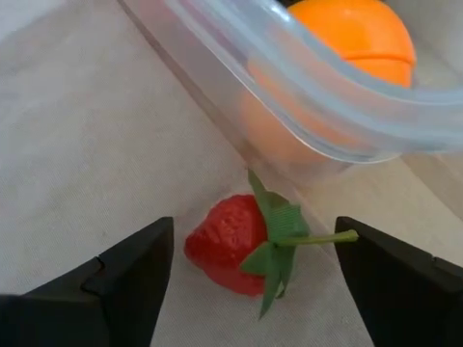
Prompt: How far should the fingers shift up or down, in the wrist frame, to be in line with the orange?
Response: up 64 millimeters

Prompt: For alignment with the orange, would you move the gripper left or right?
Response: right

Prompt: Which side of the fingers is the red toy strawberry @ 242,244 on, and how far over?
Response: left 7 millimeters

